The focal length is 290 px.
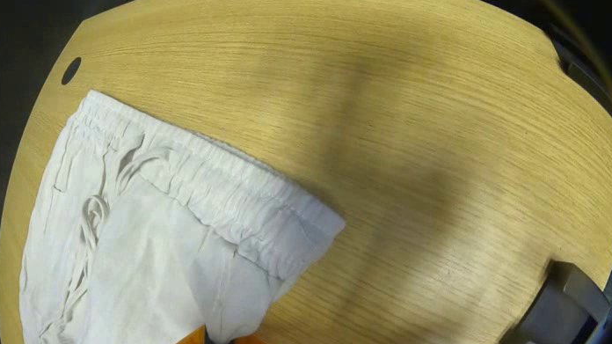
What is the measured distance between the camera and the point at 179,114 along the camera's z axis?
18.6 centimetres

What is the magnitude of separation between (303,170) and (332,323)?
3.52 inches

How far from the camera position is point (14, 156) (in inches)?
12.20

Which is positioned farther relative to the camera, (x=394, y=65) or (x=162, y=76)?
(x=162, y=76)

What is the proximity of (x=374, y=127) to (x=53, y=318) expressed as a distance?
0.36 metres

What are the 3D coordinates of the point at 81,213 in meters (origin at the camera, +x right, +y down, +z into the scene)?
(-0.193, 0.036, 0.185)

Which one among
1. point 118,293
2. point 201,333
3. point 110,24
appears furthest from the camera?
point 110,24

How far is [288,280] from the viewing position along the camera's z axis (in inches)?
5.11

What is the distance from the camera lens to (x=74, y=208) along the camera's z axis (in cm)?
19.1

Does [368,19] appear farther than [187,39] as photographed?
No

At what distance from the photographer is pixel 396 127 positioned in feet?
0.46

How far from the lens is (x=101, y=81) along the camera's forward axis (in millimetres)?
244

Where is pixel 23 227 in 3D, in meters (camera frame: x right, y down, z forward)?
(-0.401, 0.078, 0.244)

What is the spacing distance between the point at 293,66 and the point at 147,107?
127mm

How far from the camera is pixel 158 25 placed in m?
0.24

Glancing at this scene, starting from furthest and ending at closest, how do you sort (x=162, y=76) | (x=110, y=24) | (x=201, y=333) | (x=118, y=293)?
(x=110, y=24) > (x=162, y=76) > (x=118, y=293) > (x=201, y=333)

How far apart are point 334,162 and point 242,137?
58 mm

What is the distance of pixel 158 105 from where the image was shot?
7.73 inches

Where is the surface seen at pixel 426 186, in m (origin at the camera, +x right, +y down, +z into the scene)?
(0.059, 0.005, 0.127)

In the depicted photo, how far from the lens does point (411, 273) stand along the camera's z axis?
0.12 meters

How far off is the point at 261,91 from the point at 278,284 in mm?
127

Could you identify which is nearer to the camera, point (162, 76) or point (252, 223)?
point (252, 223)

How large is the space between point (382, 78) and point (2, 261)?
66.3 cm
